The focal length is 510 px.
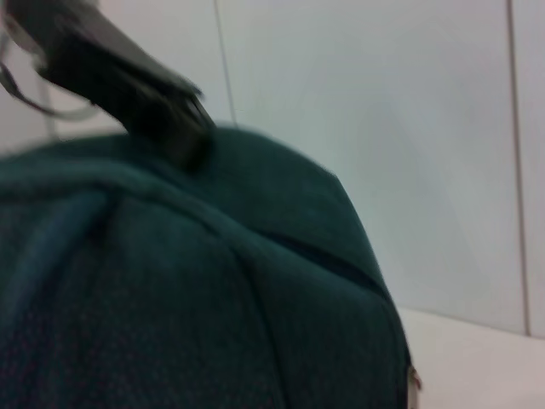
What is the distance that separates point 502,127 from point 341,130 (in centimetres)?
16.5

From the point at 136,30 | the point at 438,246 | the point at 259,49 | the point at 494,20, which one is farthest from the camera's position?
the point at 136,30

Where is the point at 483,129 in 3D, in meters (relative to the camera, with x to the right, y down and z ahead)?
(0.169, -0.064, 0.429)

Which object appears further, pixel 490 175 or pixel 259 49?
pixel 259 49

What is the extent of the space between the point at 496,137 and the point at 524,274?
4.64 inches

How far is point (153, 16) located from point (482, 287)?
1.872 ft

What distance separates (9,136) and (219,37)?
0.833 meters

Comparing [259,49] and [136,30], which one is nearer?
[259,49]

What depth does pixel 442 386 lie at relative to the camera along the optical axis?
421 millimetres

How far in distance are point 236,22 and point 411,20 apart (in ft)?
0.787

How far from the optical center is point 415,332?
0.505m

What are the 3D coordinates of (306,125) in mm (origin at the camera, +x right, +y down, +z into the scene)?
(31, -90, 570)

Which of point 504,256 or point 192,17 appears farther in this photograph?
point 192,17

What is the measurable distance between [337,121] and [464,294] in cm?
21.1

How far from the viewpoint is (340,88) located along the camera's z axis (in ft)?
1.720

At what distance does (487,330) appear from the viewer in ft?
1.545

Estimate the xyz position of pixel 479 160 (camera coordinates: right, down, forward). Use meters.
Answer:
(0.169, -0.039, 0.439)

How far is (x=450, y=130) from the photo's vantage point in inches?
17.72

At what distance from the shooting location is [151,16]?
74.9 centimetres

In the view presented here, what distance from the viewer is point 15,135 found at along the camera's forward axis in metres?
1.255

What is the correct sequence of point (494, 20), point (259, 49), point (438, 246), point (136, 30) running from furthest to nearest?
point (136, 30), point (259, 49), point (438, 246), point (494, 20)

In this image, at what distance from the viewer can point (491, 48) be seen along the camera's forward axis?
408 mm

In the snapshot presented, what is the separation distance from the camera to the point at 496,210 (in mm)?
440
